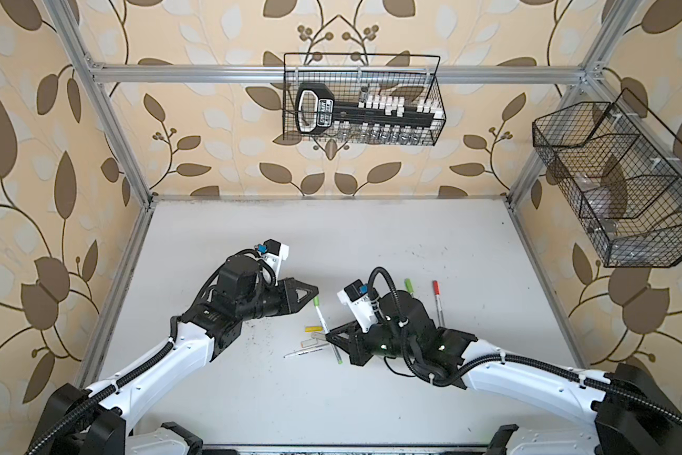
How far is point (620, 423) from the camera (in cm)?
41.2
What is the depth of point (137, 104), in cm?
104.0
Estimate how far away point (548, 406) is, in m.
0.49
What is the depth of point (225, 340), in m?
0.61
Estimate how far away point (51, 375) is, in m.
0.84
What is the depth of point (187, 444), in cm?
65.1
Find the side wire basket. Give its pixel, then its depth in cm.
(610, 172), 82.7 cm
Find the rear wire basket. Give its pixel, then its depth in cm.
(330, 98), 83.8 cm
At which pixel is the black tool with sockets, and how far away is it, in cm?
(318, 109), 85.6 cm
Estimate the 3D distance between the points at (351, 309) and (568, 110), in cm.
64.4
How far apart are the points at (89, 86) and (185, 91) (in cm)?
23.2
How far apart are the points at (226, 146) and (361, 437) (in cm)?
83.2
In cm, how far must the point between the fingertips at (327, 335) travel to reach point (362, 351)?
10.4
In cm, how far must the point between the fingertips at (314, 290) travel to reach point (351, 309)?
10.6
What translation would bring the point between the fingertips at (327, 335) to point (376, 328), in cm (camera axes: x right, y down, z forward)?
8.5, -3.4, -8.3
